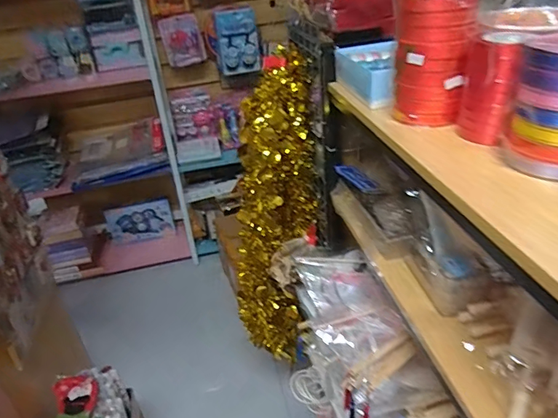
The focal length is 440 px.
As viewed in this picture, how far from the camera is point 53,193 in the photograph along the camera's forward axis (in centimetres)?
219.8

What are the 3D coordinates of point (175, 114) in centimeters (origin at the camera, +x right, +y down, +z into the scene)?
(-54.4, -49.6, 232.3)

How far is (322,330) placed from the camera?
0.801m

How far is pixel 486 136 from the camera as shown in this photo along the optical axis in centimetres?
57.0

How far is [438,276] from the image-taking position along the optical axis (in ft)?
2.127

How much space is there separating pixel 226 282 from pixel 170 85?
3.686ft

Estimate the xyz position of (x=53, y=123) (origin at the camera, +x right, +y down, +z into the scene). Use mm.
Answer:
(-1065, -402, 2081)

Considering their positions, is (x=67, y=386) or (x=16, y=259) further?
(x=67, y=386)

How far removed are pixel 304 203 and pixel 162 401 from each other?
1.798 m

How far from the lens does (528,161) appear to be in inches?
19.08

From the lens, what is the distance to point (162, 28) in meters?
2.033

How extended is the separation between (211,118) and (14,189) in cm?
133.5

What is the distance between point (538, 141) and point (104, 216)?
245.9 centimetres

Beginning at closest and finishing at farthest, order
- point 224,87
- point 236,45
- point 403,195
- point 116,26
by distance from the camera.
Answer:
point 403,195 → point 116,26 → point 236,45 → point 224,87

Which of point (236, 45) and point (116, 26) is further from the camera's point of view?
point (236, 45)

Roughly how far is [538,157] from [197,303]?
7.621 feet

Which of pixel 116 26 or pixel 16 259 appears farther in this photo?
pixel 116 26

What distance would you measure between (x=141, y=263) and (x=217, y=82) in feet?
3.703

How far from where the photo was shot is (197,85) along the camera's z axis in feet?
7.619

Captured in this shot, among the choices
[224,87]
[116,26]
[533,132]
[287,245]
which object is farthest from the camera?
[224,87]

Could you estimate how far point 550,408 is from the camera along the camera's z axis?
1.638 ft

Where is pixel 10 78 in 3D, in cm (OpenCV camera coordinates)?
(-112.8, -54.8, 185.1)

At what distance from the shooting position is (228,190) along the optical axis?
242.4cm
